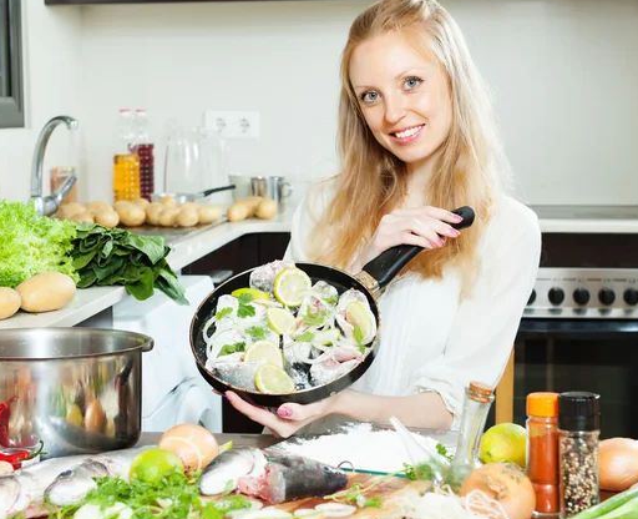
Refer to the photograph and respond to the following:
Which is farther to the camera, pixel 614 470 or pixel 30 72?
pixel 30 72

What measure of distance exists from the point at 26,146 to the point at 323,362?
211 centimetres

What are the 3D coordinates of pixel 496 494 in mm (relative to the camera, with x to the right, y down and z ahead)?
(160, 212, 971)

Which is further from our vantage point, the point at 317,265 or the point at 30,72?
the point at 30,72

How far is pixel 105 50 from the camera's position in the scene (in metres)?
3.69

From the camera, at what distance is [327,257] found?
1.89m

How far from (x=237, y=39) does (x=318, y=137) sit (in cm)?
43

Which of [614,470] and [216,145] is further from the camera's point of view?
[216,145]

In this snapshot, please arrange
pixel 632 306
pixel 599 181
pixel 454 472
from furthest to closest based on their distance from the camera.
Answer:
pixel 599 181
pixel 632 306
pixel 454 472

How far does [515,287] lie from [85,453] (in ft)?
2.68

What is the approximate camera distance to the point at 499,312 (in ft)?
5.59

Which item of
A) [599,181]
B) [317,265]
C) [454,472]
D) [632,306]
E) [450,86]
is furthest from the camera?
[599,181]

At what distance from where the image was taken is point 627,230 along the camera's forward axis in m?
2.96

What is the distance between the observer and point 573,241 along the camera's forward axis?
3.02 meters

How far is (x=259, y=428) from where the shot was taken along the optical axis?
10.6ft

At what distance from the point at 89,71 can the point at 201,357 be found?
258 cm

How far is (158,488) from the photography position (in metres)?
1.00

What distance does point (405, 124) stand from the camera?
1719 mm

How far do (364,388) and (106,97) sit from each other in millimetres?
2213

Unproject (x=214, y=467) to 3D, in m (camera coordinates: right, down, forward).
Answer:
(-0.10, 0.20, 1.03)

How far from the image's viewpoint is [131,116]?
3.67m

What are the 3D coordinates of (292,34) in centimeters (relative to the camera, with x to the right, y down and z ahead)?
(-9, -76, 362)

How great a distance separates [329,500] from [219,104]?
2.77 meters
